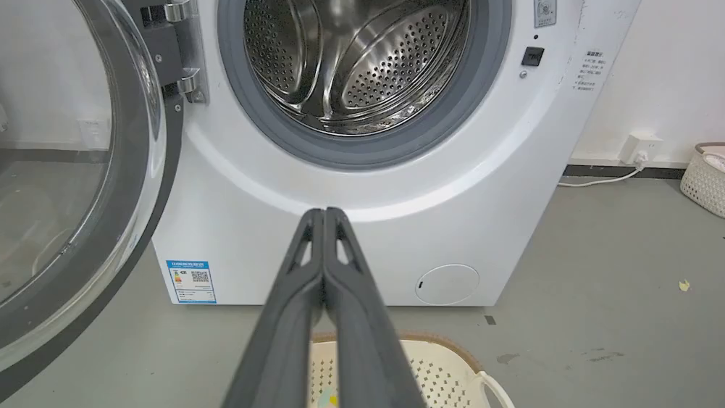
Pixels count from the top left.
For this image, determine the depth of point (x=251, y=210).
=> Around 19.7 inches
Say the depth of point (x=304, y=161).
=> Around 19.3 inches
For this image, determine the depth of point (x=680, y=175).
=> Around 49.0 inches
